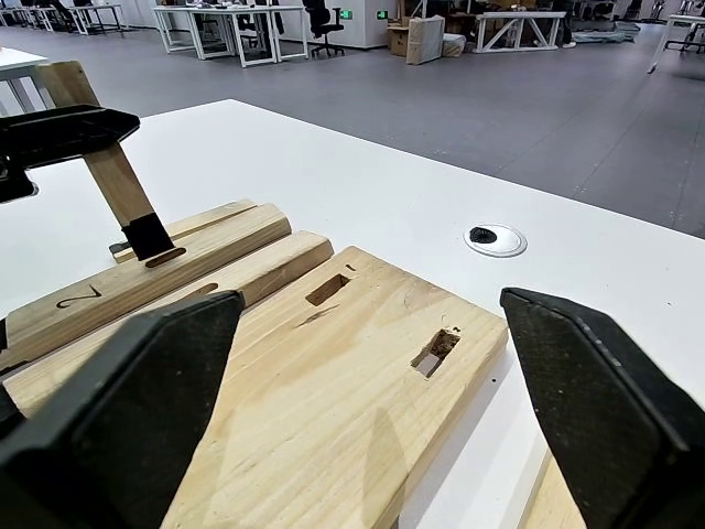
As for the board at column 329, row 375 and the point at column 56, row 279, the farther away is the point at column 56, row 279.
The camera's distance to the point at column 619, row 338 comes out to 2.5 inches.
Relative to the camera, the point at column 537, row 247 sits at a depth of 12.3 inches.
